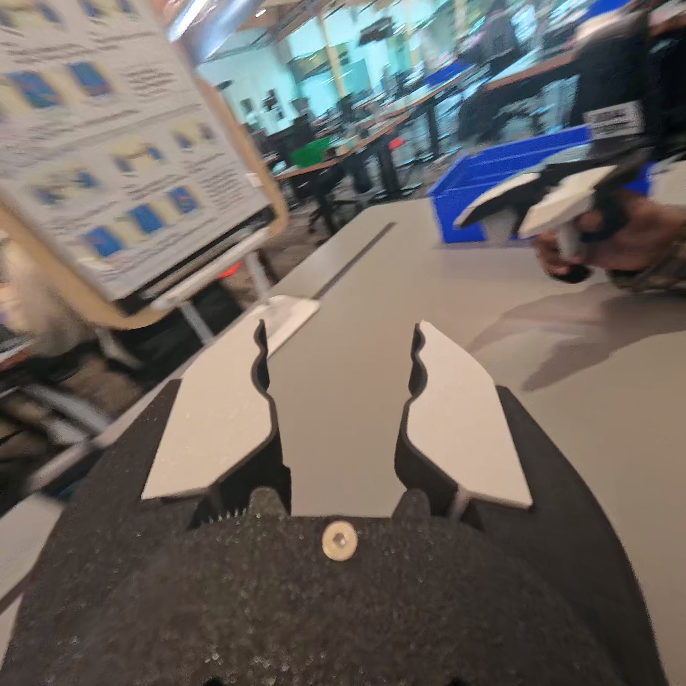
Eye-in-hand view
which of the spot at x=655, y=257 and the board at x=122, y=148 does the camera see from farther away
Looking at the spot at x=655, y=257 and the board at x=122, y=148, the one further back is the board at x=122, y=148.
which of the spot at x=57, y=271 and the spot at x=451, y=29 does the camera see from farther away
Looking at the spot at x=57, y=271 and the spot at x=451, y=29, the one further back is the spot at x=451, y=29.
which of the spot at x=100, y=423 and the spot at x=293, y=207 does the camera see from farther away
Looking at the spot at x=100, y=423 and the spot at x=293, y=207, the one further back is the spot at x=293, y=207.
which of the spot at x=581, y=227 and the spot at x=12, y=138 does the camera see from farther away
Looking at the spot at x=581, y=227 and the spot at x=12, y=138, the one further back is the spot at x=12, y=138.
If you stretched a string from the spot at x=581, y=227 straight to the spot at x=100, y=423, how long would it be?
Measured in 3D, the distance from the spot at x=581, y=227 to the spot at x=100, y=423 is 1.719 m.
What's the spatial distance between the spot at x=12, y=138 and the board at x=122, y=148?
Taking depth into account, the spot at x=12, y=138 and the board at x=122, y=148 are 0.093 m apart.
